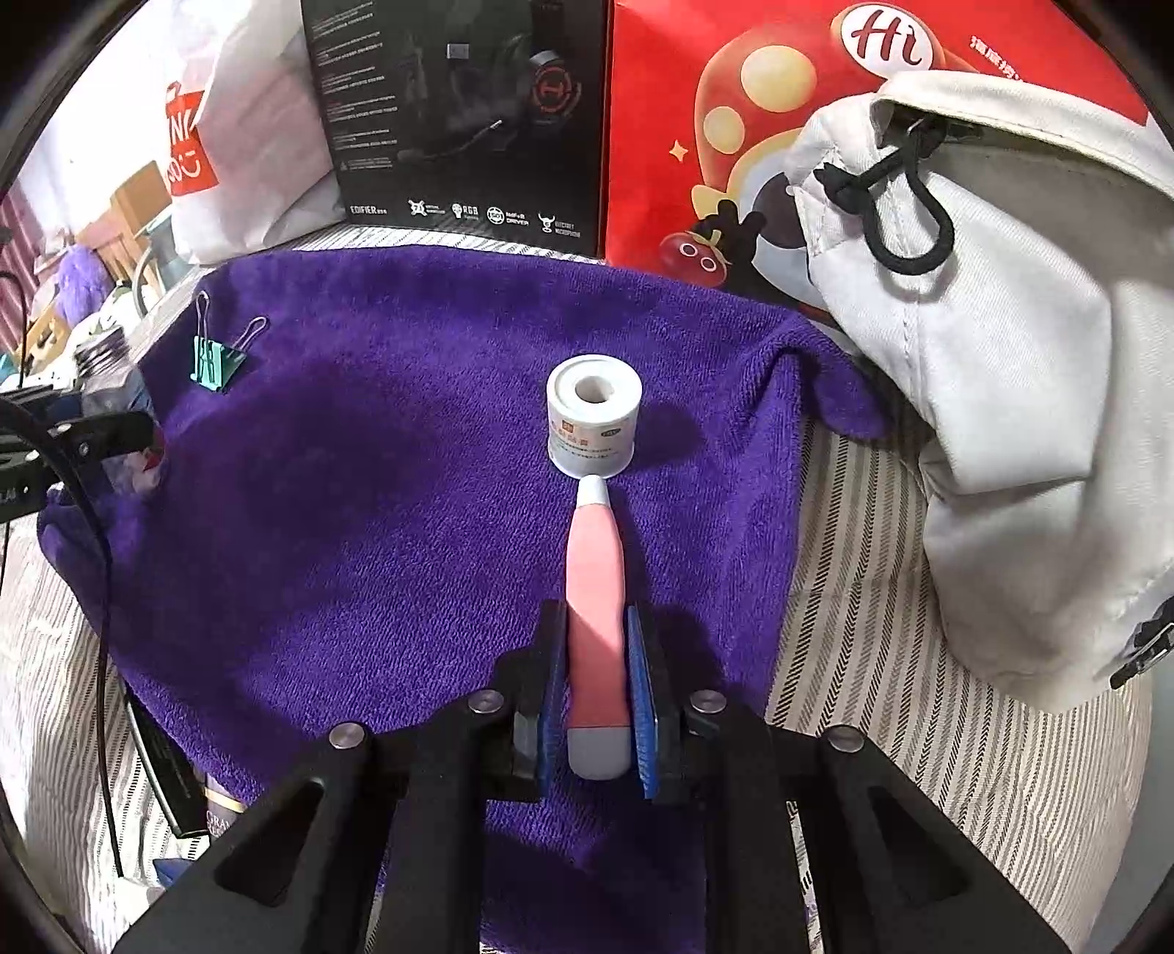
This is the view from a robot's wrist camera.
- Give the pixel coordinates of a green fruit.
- I can't see the green fruit here.
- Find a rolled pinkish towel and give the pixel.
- I'd need a view that shows the rolled pinkish towel, and this one doesn't.
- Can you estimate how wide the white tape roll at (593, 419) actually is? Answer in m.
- 0.027 m
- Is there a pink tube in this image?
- Yes
